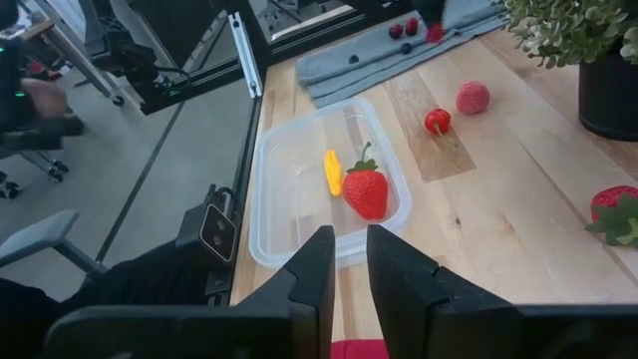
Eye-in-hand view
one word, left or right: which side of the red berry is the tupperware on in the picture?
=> Left.
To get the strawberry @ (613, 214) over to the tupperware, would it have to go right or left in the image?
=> Left.
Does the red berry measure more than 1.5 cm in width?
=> Yes.
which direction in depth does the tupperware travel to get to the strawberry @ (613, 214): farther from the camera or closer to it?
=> Closer.
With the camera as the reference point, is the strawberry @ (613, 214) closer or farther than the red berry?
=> Closer.
